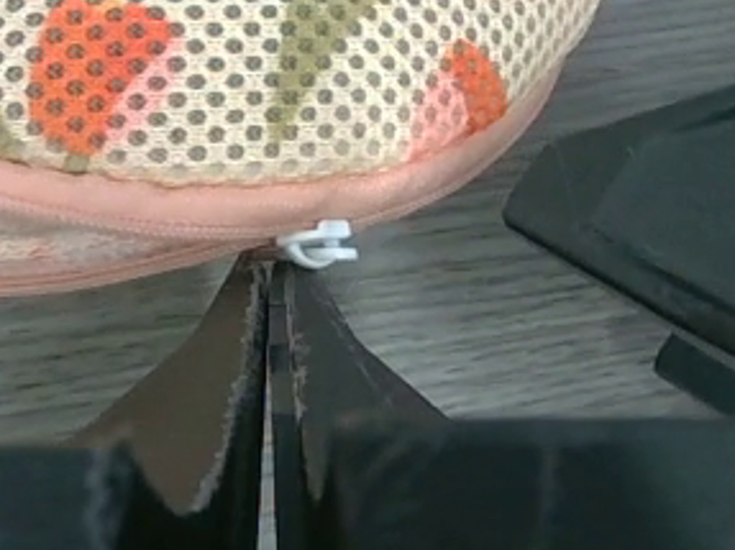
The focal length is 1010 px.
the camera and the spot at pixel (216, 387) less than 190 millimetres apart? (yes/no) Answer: yes
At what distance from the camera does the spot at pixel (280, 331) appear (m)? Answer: About 0.128 metres from the camera.
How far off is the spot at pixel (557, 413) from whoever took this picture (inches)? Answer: About 7.6 inches.
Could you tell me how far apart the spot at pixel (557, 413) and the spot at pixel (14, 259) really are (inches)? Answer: Just about 4.1 inches.
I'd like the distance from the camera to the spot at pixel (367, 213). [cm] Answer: Somewhere near 13.9 centimetres.
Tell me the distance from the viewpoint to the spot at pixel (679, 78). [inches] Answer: The spot at pixel (679, 78) sits about 8.1 inches away.
